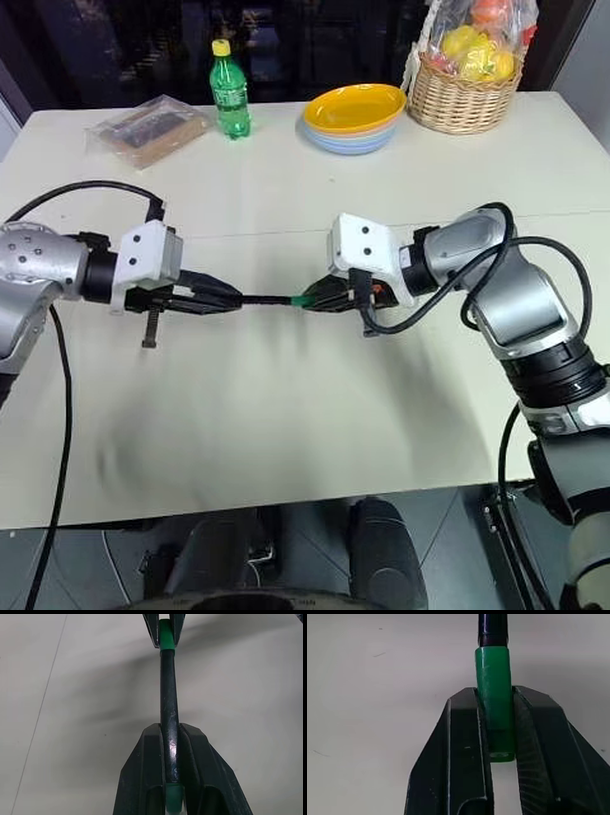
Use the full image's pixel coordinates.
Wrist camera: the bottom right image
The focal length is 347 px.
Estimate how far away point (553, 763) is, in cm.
6.4
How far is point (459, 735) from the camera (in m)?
0.071
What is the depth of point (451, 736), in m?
0.071
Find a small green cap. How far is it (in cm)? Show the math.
Pixel: (493, 693)
Opposite edges: (492, 647), (498, 762)
Apparent size = √((498 − 492)² + (762 − 647)²) = 115 px
Real size ≈ 3.2 cm
Depth = focal length × real size / apparent size = 347 × 3.2 / 115 = 9.7 cm
